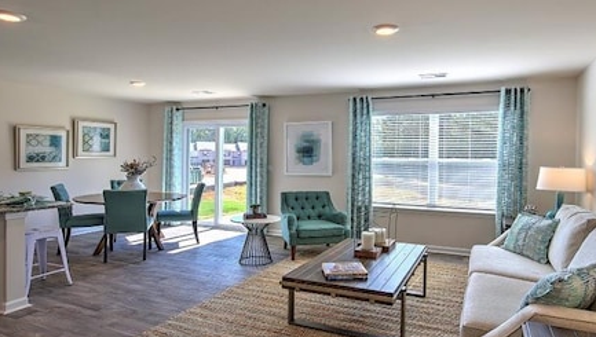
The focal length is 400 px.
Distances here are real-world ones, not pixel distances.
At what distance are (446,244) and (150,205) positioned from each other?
399 cm

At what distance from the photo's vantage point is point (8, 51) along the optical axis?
150 inches

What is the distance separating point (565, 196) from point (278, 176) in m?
3.94

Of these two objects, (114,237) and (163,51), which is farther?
(114,237)

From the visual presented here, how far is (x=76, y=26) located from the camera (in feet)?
9.87

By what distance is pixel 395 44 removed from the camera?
326cm

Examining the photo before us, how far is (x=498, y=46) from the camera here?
3.24 m

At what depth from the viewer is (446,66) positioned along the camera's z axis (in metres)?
4.01

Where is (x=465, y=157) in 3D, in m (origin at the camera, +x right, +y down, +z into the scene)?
(2.22, -0.15, 5.13)

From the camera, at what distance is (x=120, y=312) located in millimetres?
3417

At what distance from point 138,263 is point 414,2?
13.7ft

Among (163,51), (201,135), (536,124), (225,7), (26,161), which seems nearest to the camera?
(225,7)

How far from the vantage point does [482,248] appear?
12.1ft

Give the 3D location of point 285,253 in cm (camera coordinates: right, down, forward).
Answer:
(-15, 113, 538)

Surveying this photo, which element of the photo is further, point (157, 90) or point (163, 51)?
point (157, 90)

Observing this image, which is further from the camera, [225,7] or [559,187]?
[559,187]

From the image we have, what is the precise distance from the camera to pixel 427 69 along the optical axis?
415cm

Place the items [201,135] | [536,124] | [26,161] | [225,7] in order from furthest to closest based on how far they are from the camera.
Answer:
[201,135] → [26,161] → [536,124] → [225,7]

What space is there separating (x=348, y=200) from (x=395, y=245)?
1.92 m

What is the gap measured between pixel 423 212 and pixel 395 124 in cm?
128

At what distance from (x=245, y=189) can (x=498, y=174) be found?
153 inches

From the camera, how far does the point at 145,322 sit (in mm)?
3222

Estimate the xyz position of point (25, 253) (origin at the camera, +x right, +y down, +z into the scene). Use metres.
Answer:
(-2.39, 0.75, 3.71)
